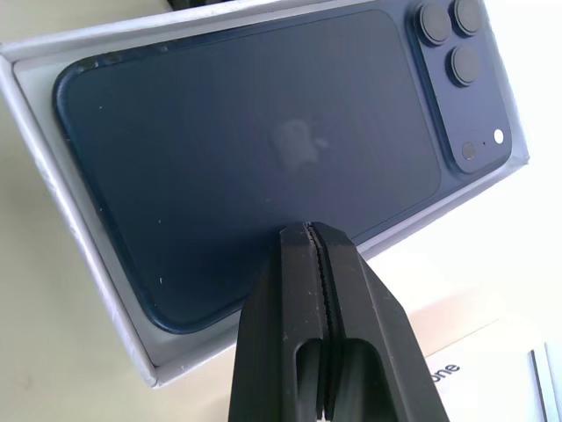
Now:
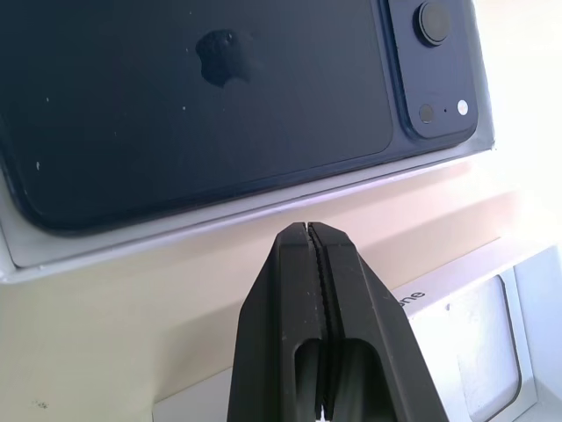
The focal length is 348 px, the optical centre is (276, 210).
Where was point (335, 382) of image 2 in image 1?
on the gripper
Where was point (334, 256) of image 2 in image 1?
on the gripper
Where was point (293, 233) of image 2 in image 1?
on the gripper
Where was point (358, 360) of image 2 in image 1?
on the gripper
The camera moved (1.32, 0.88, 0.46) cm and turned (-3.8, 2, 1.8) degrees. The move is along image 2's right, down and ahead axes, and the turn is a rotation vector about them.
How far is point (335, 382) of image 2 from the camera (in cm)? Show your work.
Same point in image 1: it moves with the camera, so can't triangulate
Estimated depth ≈ 6.2 cm
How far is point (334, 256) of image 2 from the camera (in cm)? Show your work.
Same point in image 1: it moves with the camera, so can't triangulate
Estimated depth ≈ 7.4 cm
